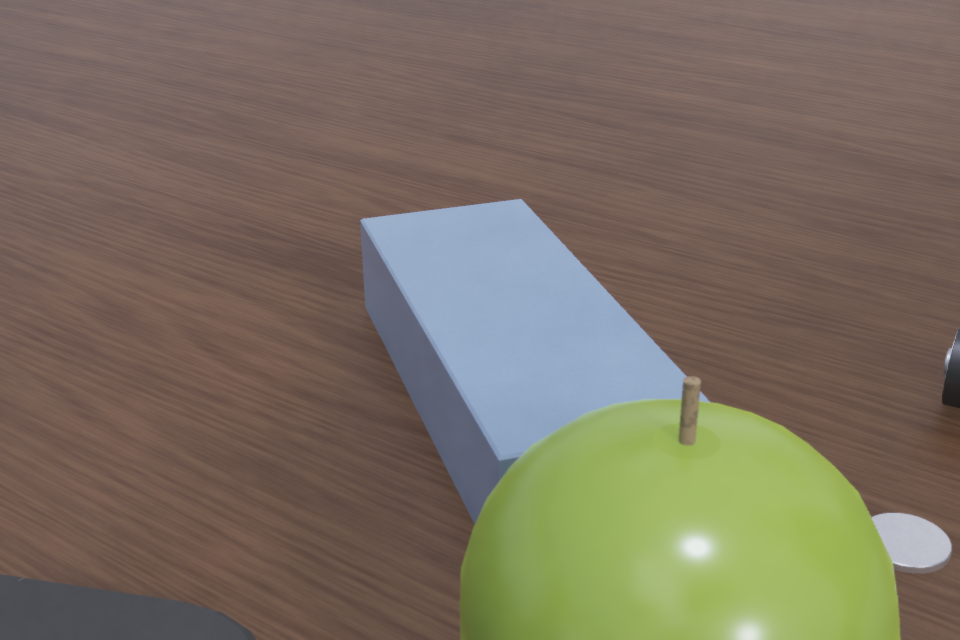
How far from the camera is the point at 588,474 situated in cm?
17.0

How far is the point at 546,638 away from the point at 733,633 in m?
0.025

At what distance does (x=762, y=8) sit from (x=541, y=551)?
22.87 inches

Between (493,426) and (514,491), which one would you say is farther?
(493,426)

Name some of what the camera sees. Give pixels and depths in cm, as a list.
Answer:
- coin (913, 543): 24.7 cm

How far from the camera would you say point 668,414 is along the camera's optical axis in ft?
0.594

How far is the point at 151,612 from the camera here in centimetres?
21.9

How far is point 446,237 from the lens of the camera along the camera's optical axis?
324mm

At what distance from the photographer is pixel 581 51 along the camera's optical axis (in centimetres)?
60.4

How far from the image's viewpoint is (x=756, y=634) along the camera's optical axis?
15.5 centimetres

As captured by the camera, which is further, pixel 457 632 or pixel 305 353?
pixel 305 353

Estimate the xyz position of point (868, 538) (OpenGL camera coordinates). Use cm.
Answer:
(5.6, -3.1, -17.0)

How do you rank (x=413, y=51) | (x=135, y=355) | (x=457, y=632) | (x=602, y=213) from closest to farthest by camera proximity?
(x=457, y=632), (x=135, y=355), (x=602, y=213), (x=413, y=51)

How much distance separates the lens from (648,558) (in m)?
0.158

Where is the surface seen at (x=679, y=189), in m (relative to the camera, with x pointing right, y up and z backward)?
(0.073, 0.047, -0.433)

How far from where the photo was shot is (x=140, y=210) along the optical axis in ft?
1.376

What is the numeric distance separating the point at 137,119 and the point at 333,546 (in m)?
0.315

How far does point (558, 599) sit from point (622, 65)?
1.487ft
